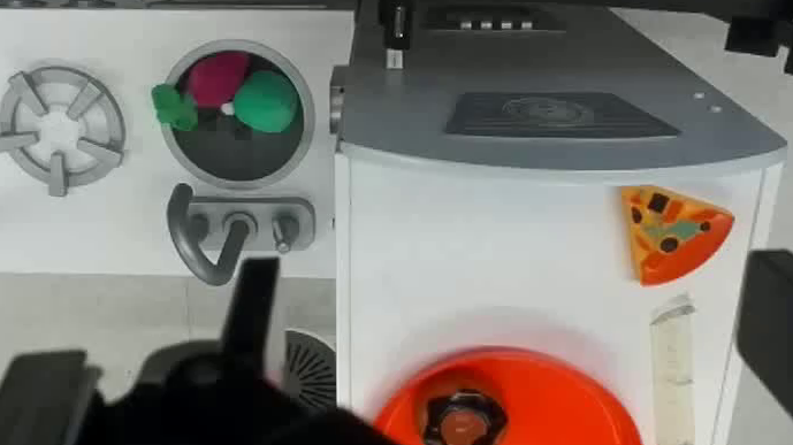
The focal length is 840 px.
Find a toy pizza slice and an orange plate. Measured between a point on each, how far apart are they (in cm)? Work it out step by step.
Toy pizza slice: pixel (678, 225), depth ≈ 48.7 cm
Orange plate: pixel (571, 429), depth ≈ 54.9 cm
Difference across the image ≈ 14.3 cm
Depth difference = 54.9 - 48.7 = 6.2 cm
Straight-line distance = √(difference across the image² + depth difference²) = √(14.3² + 6.2²) = 15.6 cm
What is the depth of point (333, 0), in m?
0.895
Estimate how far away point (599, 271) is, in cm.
51.5
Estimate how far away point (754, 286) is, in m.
0.158
